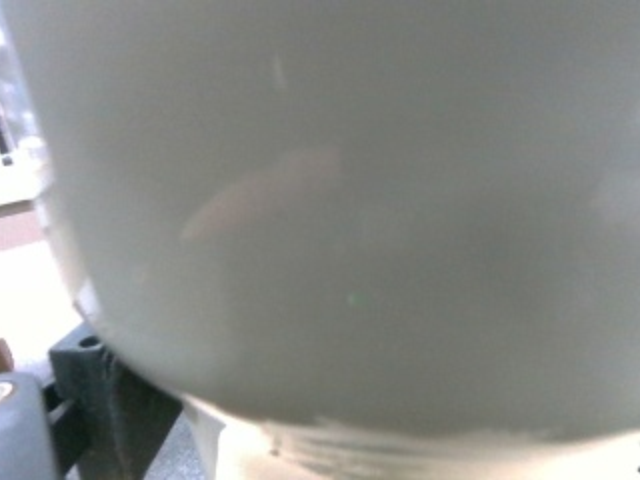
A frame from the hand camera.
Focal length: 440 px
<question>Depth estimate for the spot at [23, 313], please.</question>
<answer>Roughly 1237mm.</answer>
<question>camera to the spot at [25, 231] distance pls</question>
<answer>Roughly 1173mm.</answer>
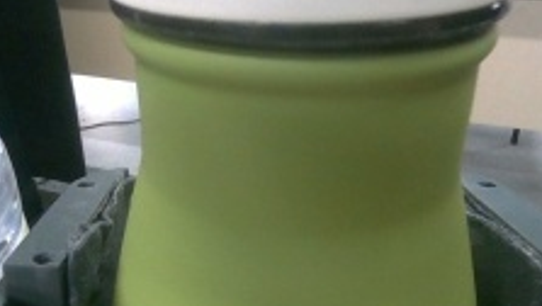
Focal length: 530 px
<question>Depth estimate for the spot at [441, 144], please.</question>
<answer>Roughly 66mm.</answer>
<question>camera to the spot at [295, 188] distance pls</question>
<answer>Roughly 62mm.</answer>
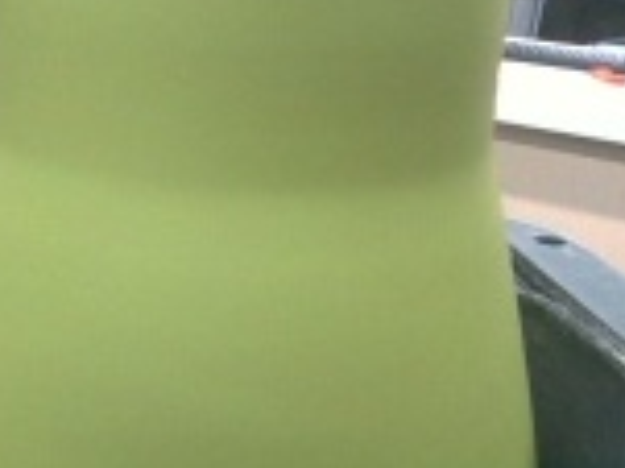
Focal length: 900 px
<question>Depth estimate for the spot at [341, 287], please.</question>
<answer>Roughly 65mm.</answer>
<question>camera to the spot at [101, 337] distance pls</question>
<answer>Roughly 63mm.</answer>
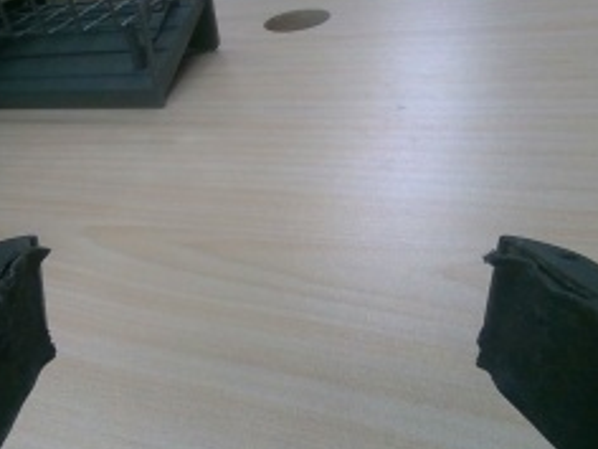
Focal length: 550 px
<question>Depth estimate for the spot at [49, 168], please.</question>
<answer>Roughly 278mm.</answer>
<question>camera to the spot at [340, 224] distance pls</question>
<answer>Roughly 220mm.</answer>
